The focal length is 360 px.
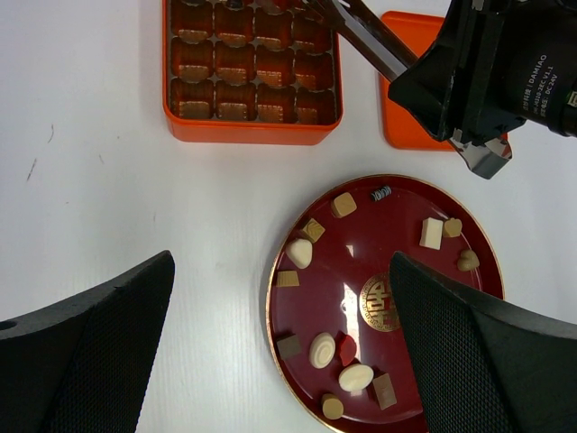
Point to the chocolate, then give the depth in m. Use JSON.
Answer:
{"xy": [432, 233], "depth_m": 0.431}

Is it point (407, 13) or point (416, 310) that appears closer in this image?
point (416, 310)

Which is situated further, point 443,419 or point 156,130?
point 156,130

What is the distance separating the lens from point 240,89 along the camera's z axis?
383mm

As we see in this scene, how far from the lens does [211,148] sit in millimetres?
396

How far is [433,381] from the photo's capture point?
109mm

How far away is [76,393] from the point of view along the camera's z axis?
80mm

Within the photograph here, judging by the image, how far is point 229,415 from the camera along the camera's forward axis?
0.371m

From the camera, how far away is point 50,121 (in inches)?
14.15

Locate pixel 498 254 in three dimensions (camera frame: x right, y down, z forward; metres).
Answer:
(0.281, 0.049, 0.472)

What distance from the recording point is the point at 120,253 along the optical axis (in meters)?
0.362

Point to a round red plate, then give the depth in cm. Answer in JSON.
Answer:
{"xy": [397, 239], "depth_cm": 43.5}

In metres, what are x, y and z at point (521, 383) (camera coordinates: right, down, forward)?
(0.045, 0.032, 0.068)

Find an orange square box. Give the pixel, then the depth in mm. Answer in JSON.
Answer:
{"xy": [252, 132], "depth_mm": 368}

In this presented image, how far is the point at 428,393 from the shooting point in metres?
0.112

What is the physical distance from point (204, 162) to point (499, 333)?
1.170ft

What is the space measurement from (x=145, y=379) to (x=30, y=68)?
1.268 ft

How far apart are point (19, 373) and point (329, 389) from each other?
0.378 meters

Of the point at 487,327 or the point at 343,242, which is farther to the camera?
the point at 343,242

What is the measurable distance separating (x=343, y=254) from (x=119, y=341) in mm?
335
